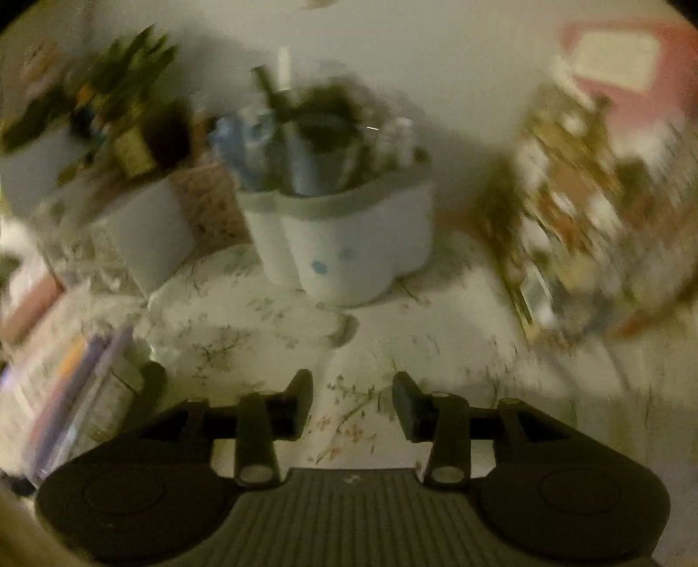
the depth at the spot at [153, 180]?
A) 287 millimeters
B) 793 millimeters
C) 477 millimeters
A)
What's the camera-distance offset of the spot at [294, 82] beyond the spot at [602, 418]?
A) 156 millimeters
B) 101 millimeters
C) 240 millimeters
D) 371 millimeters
B)
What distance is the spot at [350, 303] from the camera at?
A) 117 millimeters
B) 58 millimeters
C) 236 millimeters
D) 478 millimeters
C)
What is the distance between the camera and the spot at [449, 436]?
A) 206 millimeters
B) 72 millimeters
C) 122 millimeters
B)
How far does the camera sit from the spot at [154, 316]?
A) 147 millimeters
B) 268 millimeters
B)
